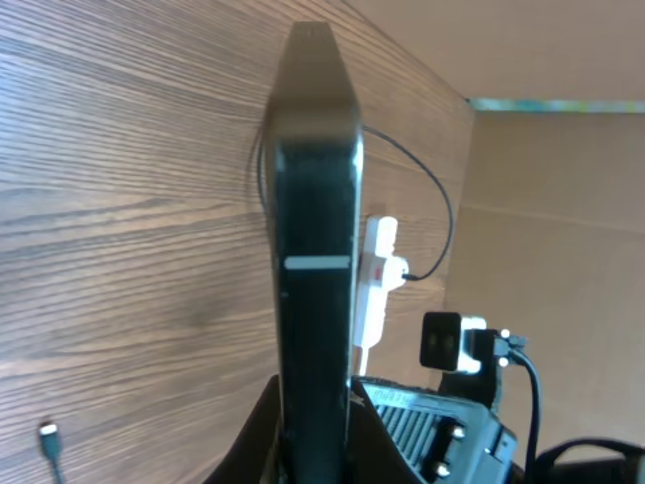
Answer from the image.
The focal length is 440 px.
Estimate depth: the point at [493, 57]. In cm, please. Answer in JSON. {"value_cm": 65.4}
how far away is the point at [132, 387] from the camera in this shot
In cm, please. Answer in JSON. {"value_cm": 38.4}
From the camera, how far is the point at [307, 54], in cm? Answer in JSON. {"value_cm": 7.5}
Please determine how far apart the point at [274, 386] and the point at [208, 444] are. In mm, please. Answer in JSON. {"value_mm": 449}
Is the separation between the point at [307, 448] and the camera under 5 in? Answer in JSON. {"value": true}
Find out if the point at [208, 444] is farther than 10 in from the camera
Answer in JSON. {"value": true}
